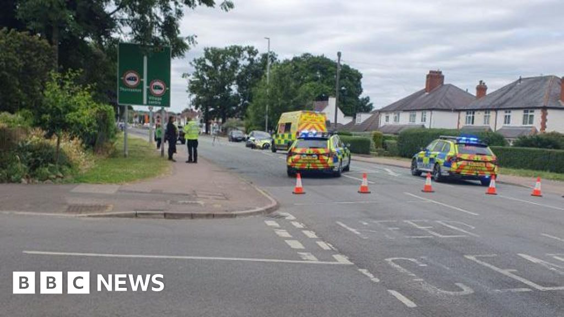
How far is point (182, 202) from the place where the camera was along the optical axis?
37.6 ft

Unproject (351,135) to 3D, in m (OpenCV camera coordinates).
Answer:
(6.09, -2.00, 47.94)

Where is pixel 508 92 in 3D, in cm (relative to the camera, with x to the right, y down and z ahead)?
(2108, -619, 5116)

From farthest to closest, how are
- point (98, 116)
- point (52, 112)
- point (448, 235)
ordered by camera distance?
point (98, 116)
point (52, 112)
point (448, 235)

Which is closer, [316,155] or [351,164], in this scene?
[316,155]

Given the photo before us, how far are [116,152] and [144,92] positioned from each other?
3488mm

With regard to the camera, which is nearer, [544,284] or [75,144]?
[544,284]

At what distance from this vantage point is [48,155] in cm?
1367

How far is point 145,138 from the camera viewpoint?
5484 cm

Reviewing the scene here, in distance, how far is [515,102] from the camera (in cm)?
4794

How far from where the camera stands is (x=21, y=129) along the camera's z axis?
1402cm

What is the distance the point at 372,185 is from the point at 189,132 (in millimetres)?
7819

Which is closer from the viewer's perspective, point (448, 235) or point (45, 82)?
point (448, 235)

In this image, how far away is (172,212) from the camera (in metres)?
10.1

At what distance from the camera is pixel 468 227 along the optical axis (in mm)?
10000

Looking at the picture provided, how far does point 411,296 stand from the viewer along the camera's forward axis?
557 cm

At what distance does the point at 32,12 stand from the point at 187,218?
1153 centimetres

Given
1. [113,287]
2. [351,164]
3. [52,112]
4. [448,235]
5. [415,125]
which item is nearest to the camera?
[113,287]

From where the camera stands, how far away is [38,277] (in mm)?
5711

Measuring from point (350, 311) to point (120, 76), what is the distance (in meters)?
18.6

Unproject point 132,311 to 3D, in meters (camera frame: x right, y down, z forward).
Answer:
(-1.32, 1.35, 4.86)

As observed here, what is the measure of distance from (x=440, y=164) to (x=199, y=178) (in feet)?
27.5

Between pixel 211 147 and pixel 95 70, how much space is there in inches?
710
